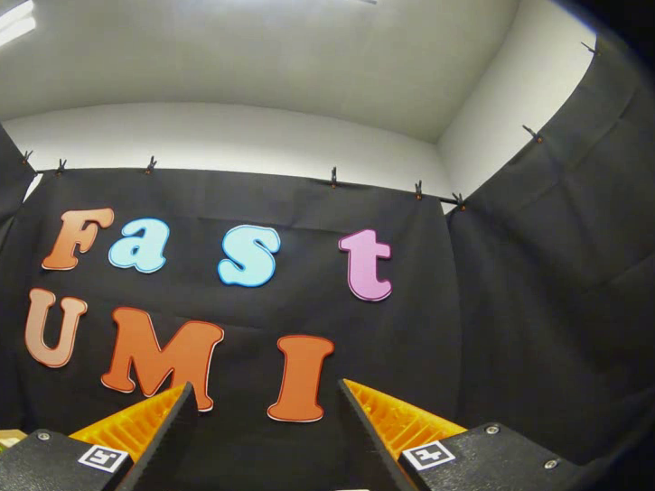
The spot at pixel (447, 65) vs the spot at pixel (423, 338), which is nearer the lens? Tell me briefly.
The spot at pixel (423, 338), by the look of it.
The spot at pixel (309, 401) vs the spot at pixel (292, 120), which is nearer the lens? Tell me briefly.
The spot at pixel (309, 401), by the look of it.
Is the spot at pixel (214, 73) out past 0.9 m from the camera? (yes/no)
Yes.
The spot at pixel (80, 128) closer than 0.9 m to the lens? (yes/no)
No.
